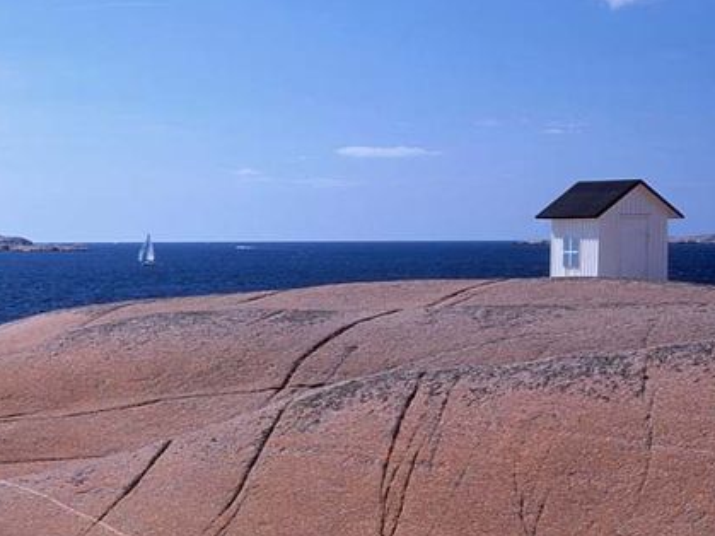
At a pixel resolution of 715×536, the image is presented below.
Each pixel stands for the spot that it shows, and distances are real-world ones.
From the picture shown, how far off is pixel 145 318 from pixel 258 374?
7.69 ft

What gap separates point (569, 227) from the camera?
108 feet

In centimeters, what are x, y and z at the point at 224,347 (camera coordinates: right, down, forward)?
(-138, 82, 1354)

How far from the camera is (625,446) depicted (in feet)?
32.4

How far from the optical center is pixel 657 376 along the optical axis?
10.4m

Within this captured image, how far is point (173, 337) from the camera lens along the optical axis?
13.9 meters

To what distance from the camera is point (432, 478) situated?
33.6ft

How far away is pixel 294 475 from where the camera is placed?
1066cm

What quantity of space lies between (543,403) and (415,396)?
3.79 ft

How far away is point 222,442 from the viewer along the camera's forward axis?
37.0 feet

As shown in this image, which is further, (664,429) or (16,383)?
(16,383)

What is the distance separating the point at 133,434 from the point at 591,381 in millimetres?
4541

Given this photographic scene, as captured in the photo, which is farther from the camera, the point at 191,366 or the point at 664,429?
the point at 191,366

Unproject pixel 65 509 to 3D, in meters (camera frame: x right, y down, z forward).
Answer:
(-2.50, 2.07, 11.08)

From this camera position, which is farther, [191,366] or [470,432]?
[191,366]

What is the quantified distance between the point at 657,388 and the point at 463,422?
5.10 feet

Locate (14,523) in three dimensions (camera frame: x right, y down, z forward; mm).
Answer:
(-2950, 2193, 11084)

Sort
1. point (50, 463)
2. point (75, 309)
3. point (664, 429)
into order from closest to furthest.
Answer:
point (664, 429) → point (50, 463) → point (75, 309)

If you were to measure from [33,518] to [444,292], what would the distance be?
5856mm

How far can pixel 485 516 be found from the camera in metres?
9.88

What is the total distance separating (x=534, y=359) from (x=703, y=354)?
1808mm

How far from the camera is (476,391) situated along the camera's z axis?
10.8 metres

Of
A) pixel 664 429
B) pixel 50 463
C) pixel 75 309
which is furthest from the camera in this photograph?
pixel 75 309
